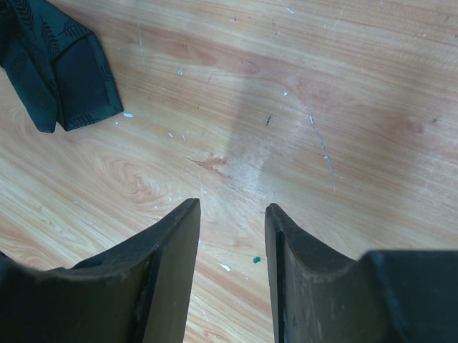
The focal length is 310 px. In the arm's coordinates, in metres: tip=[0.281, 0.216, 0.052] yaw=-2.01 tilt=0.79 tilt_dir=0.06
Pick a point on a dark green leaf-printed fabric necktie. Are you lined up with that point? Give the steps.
Dark green leaf-printed fabric necktie: pixel (28, 38)
Going straight down, the gripper lands at: (260, 188)
Offset right in the picture: about -0.171 m
Offset up in the picture: about 0.095 m
Picture right, in the arm's axes = (cos(yaw), sin(yaw)) = (cos(-2.01), sin(-2.01)) = (-0.425, -0.905)
Picture up, in the arm's axes = (-sin(yaw), cos(yaw)) = (0.905, -0.425)
Move = offset right * picture right + offset up * picture up = -0.171 * (-0.425, -0.905) + 0.095 * (0.905, -0.425) = (0.159, 0.114) m
Target = tip + move = (0.281, 0.216) + (0.159, 0.114) = (0.440, 0.330) m
Distance to move = sqrt(0.159^2 + 0.114^2) = 0.196 m
Lined up (within 0.02 m)? 0.196 >= 0.02, so no
